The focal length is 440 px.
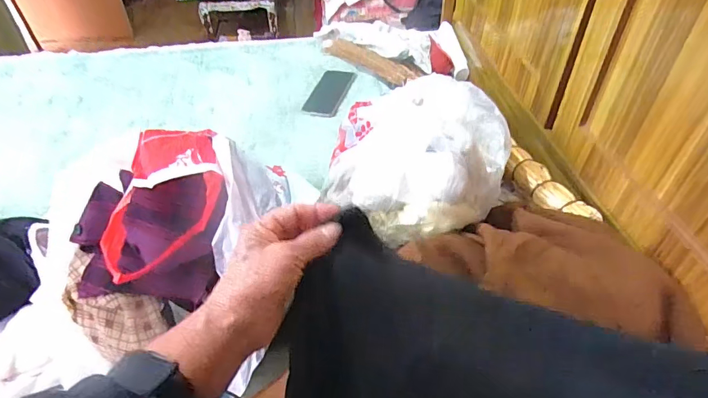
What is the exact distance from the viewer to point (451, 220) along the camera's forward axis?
0.554 metres

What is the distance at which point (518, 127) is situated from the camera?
85.1 centimetres

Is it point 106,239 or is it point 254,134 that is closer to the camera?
point 106,239

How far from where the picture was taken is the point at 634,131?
1.864 ft

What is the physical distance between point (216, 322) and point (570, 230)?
46.1cm

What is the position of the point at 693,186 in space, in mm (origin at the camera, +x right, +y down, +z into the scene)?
(381, -14, 490)

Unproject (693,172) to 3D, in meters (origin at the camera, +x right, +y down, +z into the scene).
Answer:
(0.379, -0.030, 0.488)

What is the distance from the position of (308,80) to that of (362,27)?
0.207 metres

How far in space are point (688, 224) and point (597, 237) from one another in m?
0.092

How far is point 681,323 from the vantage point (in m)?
0.489

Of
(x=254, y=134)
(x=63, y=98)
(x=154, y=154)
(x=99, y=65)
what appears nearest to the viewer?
(x=154, y=154)

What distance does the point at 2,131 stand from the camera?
924 mm

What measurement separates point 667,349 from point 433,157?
0.295m

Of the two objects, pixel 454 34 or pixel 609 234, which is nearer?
pixel 609 234

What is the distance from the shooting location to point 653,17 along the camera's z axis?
0.514 m

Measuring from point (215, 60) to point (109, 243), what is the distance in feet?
2.845

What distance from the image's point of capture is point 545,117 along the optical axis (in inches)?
29.71

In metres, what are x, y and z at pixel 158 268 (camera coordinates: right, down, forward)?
(-0.201, 0.072, 0.450)

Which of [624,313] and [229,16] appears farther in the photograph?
[229,16]

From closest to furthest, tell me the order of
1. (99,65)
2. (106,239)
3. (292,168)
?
(106,239), (292,168), (99,65)

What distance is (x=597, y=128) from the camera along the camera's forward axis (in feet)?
2.064

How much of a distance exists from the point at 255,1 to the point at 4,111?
175.9cm

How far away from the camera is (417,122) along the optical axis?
1.837 ft
